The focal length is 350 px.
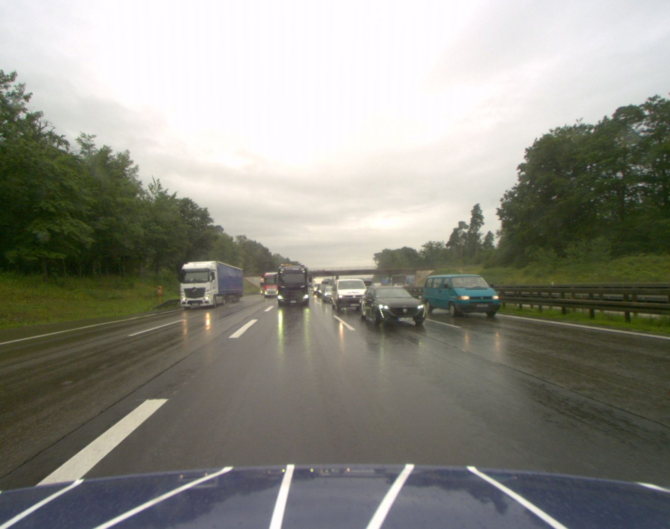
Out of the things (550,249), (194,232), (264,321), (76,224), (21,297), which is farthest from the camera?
(550,249)

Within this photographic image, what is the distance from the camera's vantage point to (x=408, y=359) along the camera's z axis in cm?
770

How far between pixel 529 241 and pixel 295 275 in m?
61.6

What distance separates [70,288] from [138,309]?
505 centimetres

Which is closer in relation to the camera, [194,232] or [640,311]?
[640,311]

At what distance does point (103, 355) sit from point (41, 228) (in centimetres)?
1838

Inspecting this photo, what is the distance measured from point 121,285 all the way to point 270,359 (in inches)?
1200

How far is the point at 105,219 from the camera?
96.5ft

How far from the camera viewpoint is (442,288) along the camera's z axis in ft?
55.0

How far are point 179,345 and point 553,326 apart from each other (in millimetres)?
12266

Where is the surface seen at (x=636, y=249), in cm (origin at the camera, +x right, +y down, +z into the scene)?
(4128, -168, 5533)

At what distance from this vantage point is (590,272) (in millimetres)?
49714

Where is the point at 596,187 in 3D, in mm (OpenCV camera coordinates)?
(37132, -10805, 57442)

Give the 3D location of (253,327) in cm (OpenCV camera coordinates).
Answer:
(-337, 257, 1378)

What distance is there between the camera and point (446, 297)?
1661 centimetres

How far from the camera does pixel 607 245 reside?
56.6 metres

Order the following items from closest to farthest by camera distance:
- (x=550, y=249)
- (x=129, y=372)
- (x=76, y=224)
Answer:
(x=129, y=372) < (x=76, y=224) < (x=550, y=249)

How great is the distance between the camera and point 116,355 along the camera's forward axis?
8.30 metres

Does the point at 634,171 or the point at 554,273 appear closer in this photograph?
the point at 554,273

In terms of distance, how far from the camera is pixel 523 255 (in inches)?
3007

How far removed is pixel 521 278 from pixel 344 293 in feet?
168

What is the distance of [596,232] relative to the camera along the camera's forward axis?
204 feet

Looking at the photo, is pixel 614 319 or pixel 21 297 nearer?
pixel 614 319
